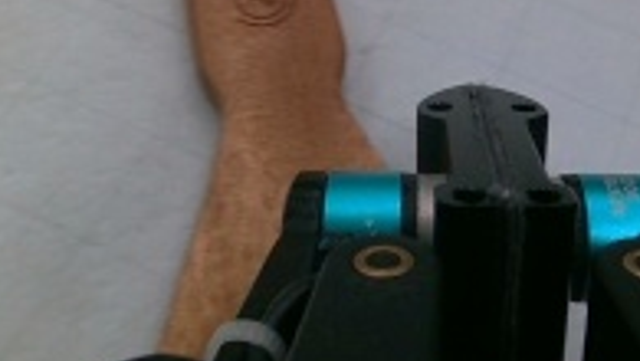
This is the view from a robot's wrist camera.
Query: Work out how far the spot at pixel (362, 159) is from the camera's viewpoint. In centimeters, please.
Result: 11.1
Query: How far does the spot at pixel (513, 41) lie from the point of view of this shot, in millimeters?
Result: 130
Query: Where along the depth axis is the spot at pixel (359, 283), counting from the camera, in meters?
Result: 0.063
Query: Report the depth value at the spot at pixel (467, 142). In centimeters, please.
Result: 8.4
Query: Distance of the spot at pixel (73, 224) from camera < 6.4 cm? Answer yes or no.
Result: no
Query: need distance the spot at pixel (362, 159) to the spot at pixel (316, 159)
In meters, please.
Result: 0.007
